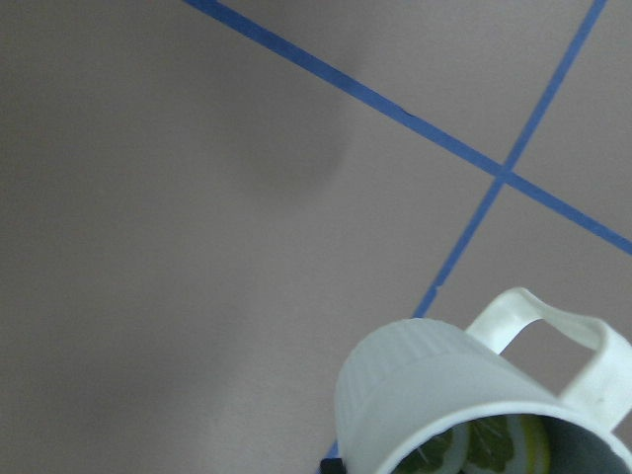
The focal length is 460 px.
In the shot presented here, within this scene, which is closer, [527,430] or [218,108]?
[527,430]

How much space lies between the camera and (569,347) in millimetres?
427

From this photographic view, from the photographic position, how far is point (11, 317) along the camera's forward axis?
31.3 cm

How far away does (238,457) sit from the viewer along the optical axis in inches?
15.22

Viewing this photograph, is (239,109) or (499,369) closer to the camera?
(499,369)

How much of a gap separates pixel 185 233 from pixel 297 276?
88 mm

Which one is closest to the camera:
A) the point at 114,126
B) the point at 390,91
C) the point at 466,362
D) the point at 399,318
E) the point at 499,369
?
the point at 466,362

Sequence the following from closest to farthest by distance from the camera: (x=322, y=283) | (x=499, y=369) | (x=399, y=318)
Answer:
(x=499, y=369)
(x=322, y=283)
(x=399, y=318)

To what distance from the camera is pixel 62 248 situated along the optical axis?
1.007 ft

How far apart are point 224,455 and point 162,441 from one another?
5.3 centimetres

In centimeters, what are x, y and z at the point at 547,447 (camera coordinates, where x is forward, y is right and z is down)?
(17.3, 8.7, 7.9)

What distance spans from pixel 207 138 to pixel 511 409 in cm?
24.1

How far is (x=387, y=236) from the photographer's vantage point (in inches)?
13.96

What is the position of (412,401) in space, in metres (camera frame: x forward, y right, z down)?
(0.144, 0.030, 0.051)

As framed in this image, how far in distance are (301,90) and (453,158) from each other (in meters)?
0.13

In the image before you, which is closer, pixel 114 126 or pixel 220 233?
pixel 114 126

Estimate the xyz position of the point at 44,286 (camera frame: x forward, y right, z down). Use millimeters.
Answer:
(312, -185, 32)

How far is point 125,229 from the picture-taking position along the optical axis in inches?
12.29

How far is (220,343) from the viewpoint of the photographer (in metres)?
0.35

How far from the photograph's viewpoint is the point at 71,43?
0.898 feet

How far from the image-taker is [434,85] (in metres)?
0.33

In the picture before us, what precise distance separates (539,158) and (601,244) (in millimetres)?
106

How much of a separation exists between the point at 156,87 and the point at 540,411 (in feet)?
0.89
